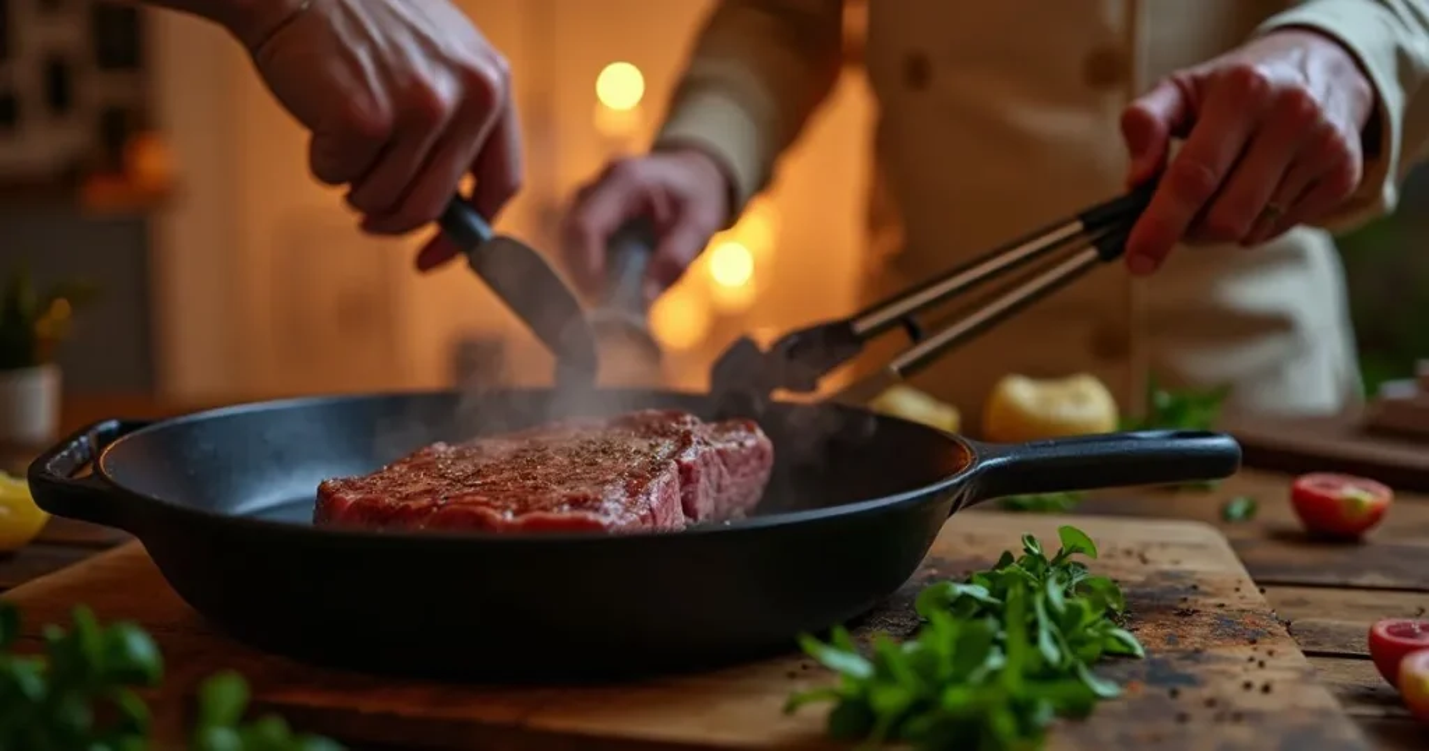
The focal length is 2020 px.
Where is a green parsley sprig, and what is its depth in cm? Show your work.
Pixel: (984, 658)
Opposite edges: (786, 709), (1124, 603)
Size in pixels = √((1124 - 786)² + (709 - 603)²) = 354 px
Real size ≈ 10.5 cm
Distance = focal length × real size / size in pixels = 2020 × 10.5 / 354 = 59.9 cm
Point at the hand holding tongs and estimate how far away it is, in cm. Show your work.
Pixel: (847, 335)
Opposite edges: (719, 399), (1151, 193)
Size in pixels = √((1151 - 719)² + (399 - 193)²) = 479 px
Real size ≈ 20.1 cm
Distance = focal length × real size / size in pixels = 2020 × 20.1 / 479 = 84.8 cm
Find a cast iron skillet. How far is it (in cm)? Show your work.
Pixel: (551, 580)
Opposite edges: (55, 511), (1238, 459)
Size in pixels = √((1238 - 55)² + (511 - 459)²) = 1184 px
Real size ≈ 37.7 cm
Distance = focal length × real size / size in pixels = 2020 × 37.7 / 1184 = 64.3 cm
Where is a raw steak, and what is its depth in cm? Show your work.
Pixel: (567, 478)
Opposite edges: (317, 500), (772, 461)
Size in pixels = √((772 - 317)² + (500 - 461)²) = 457 px
Real size ≈ 16.6 cm
Distance = focal length × real size / size in pixels = 2020 × 16.6 / 457 = 73.4 cm
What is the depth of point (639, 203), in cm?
103.4
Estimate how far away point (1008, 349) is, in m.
1.154
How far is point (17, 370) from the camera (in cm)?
111.5
